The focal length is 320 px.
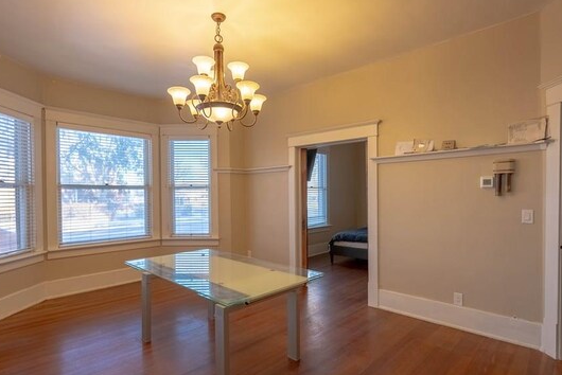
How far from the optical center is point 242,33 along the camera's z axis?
2.97 metres

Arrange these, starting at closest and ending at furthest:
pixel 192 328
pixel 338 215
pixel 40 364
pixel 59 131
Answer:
1. pixel 40 364
2. pixel 192 328
3. pixel 59 131
4. pixel 338 215

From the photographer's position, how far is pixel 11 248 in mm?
3526

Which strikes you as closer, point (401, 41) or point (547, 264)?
point (547, 264)

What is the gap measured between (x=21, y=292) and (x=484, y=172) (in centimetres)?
505

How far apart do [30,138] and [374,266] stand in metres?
4.35

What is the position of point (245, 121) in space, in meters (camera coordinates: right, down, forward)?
(-0.58, -1.06, 5.23)

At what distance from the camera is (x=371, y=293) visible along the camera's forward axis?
3777 millimetres

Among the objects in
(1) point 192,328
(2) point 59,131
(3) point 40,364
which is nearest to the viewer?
(3) point 40,364

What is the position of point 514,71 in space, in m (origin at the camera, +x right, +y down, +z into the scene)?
(2.02, -1.00, 2.89)

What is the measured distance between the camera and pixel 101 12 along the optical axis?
258 cm

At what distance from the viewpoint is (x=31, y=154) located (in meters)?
3.81

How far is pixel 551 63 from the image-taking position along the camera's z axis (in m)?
2.65

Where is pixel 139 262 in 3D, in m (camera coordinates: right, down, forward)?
(-1.37, 0.72, 3.06)

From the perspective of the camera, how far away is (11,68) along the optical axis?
3.52 meters

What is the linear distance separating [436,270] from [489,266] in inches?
18.7

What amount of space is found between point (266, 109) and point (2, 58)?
312cm

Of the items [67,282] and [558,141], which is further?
[67,282]

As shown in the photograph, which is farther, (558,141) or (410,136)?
(410,136)

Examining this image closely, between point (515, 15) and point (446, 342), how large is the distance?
287 cm

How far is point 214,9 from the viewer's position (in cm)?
258

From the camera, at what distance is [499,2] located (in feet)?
8.62

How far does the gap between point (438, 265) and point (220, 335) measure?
7.73 ft
